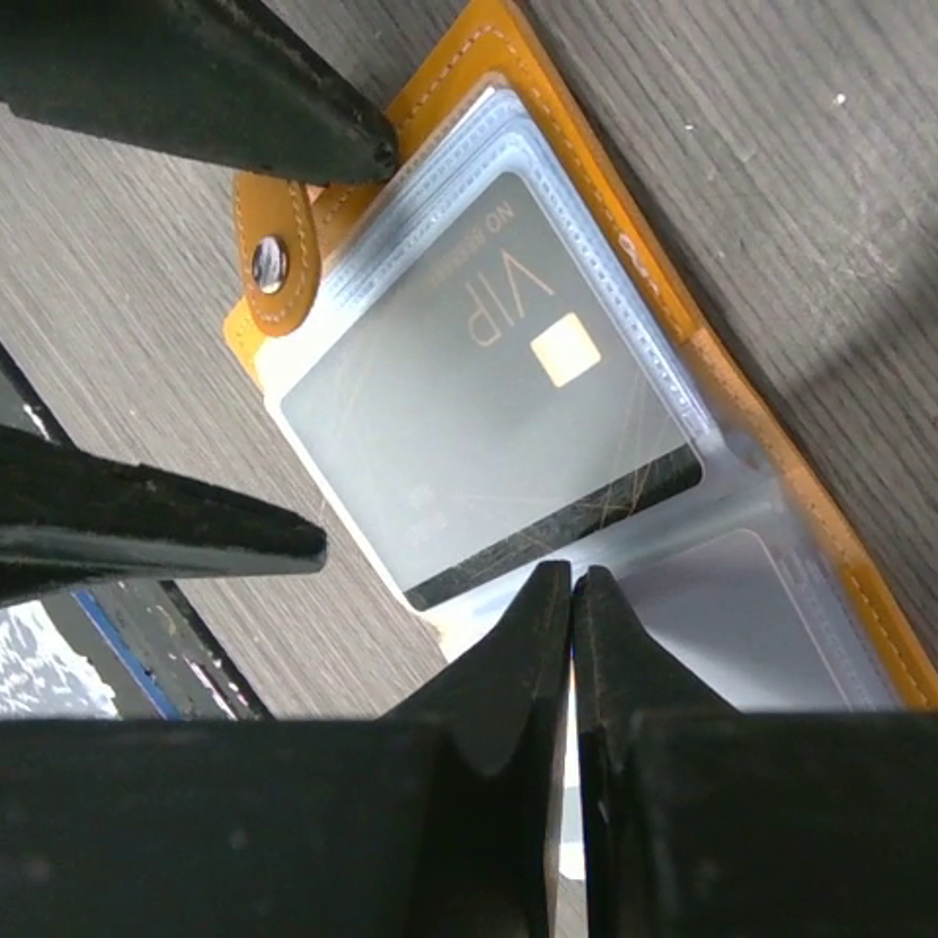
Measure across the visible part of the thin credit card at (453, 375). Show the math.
Actual size: about 5.3 cm
Edges: (394, 283), (564, 545)
Apparent size = sqrt((564 - 394)^2 + (545 - 283)^2) = 312 px
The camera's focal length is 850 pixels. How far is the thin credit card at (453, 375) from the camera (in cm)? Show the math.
Distance from the camera = focal length * actual size / apparent size = 850 * 5.3 / 312 = 14.4 cm
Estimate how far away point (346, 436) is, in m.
0.168
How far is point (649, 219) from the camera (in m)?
0.125
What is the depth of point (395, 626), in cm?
21.1
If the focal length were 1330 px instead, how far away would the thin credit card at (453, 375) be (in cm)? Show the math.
Distance from the camera = focal length * actual size / apparent size = 1330 * 5.3 / 312 = 22.6 cm
